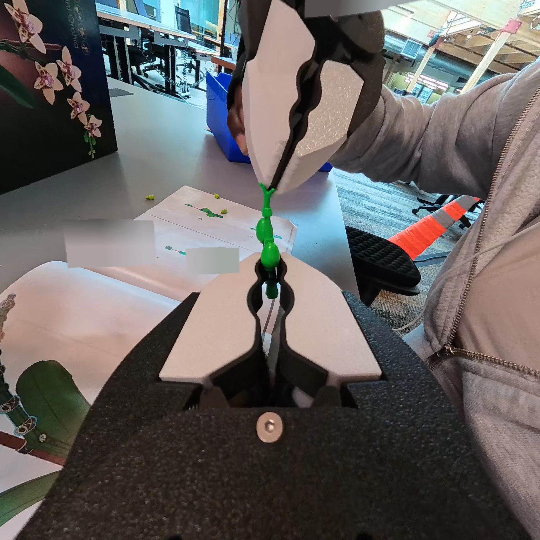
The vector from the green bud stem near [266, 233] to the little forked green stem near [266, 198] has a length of 1.8 cm.
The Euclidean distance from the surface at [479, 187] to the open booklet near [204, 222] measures 35.1 cm.
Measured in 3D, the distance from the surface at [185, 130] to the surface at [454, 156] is 51.0 cm.
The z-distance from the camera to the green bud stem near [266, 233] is 11.6 cm.
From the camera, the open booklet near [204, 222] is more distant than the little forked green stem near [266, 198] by 16.7 cm.
